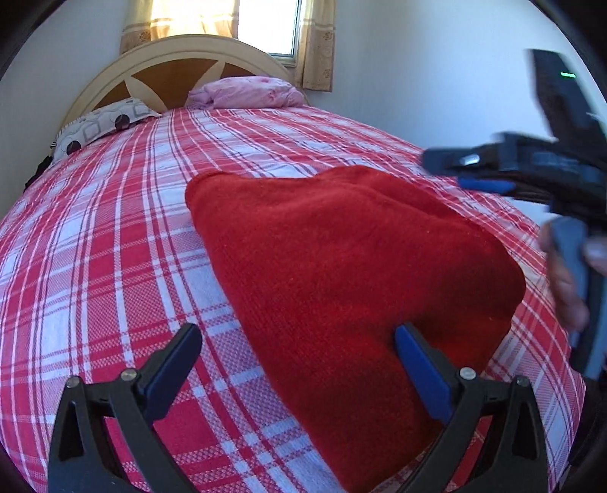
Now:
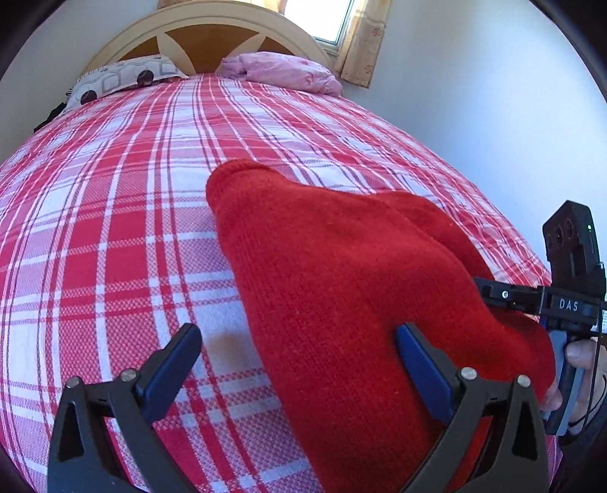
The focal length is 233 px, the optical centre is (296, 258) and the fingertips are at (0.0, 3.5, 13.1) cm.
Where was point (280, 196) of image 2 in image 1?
[228, 189]
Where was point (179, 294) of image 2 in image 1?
[173, 265]
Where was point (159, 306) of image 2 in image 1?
[161, 275]
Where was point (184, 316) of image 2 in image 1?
[179, 281]
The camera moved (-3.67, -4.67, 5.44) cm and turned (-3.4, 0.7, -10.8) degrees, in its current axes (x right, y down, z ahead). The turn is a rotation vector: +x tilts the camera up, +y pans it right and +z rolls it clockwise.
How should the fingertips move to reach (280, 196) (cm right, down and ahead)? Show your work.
Same point in image 1: (228, 189)
Lens distortion: too large to triangulate
Estimated depth ≈ 13.1 cm
Right of the camera = (x − centre x) × depth / focal length = (280 − 296) × 13.1 / 233 = -0.9 cm
Down from the camera = (y − centre y) × depth / focal length = (196 − 258) × 13.1 / 233 = -3.5 cm
Offset = (right, down, depth) − fingertips = (-0.9, -3.5, 13.1) − (0.0, 3.5, 13.1) = (-0.9, -7.0, 0.0) cm
Between the fingers? no
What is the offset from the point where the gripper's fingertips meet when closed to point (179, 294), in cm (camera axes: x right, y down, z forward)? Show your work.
Same point in image 1: (173, 265)
Lens distortion: too large to triangulate
Estimated depth ≈ 12.4 cm
Right of the camera ≈ -6.9 cm
Down from the camera ≈ 2.1 cm
Offset = (right, down, depth) − fingertips = (-6.9, 2.1, 12.4) − (0.0, 3.5, 13.1) = (-6.9, -1.4, -0.7) cm
Between the fingers? no
